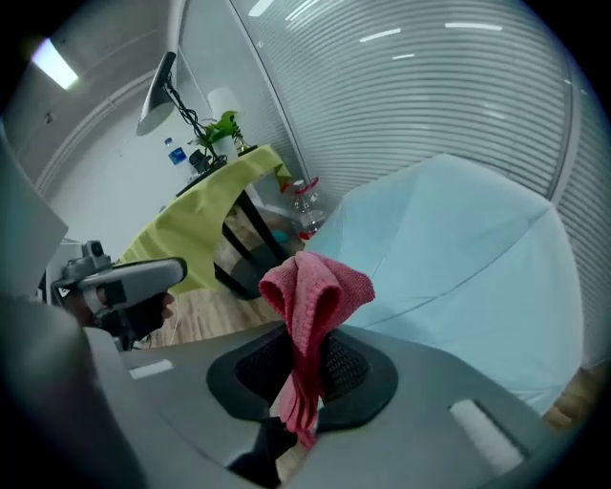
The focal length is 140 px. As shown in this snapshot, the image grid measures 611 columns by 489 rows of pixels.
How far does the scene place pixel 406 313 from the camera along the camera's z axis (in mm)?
174

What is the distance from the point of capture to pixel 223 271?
88.9cm

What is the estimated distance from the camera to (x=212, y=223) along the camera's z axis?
1.245 feet

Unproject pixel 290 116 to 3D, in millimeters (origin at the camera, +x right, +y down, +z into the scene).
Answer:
(-82, -715, 654)

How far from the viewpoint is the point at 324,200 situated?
87.3 cm

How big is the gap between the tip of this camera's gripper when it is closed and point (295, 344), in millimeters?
28

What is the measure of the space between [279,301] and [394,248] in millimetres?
224

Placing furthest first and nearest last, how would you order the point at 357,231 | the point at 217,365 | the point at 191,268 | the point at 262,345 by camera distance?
1. the point at 191,268
2. the point at 357,231
3. the point at 262,345
4. the point at 217,365

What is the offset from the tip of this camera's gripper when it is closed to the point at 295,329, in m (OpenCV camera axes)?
(0.001, -0.001, -0.026)

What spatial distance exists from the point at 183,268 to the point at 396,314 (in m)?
0.287

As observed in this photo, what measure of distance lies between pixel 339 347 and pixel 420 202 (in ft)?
0.930

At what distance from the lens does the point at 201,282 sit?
0.441m

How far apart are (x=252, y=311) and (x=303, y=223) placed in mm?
684

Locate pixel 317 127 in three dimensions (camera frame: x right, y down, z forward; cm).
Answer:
(6.1, -58.9, 61.0)

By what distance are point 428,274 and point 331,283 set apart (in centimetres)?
19.6

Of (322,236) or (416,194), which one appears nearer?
(416,194)

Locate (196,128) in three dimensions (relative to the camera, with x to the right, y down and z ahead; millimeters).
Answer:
(-407, -433, 373)

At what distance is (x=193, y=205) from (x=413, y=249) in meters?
0.533

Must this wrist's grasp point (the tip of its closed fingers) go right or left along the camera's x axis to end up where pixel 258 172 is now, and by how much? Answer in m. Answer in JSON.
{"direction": "left", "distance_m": 0.162}

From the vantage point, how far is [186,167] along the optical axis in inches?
19.03

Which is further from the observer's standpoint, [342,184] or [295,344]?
[342,184]

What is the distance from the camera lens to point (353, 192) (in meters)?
0.411

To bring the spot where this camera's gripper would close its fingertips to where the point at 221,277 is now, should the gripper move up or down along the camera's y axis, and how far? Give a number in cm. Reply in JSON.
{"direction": "down", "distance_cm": 16.5}

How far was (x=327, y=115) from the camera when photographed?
52.2 centimetres

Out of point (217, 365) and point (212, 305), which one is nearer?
point (217, 365)

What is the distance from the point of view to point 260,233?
3.125 ft

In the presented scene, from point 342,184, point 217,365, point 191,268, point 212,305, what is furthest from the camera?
point 212,305
